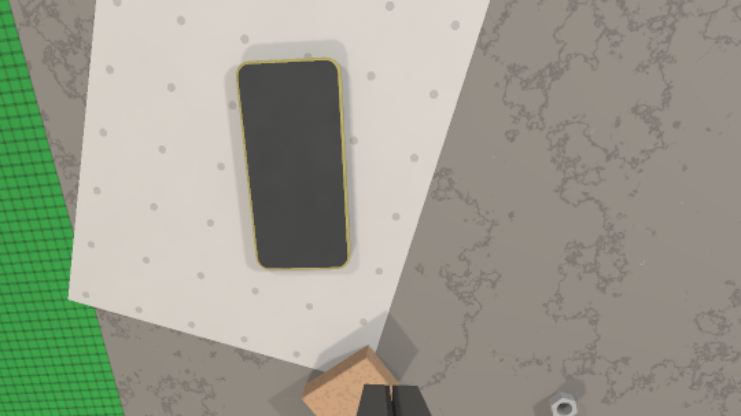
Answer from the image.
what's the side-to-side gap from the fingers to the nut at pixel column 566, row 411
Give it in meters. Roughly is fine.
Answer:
0.16 meters to the right
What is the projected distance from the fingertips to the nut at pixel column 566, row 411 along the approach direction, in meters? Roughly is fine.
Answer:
0.29 meters
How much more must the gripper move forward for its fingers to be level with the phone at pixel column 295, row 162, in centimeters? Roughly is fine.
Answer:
27 centimeters
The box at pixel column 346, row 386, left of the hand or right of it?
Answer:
left
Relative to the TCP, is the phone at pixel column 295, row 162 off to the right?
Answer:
no
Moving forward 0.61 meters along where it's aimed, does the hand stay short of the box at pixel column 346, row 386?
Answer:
no
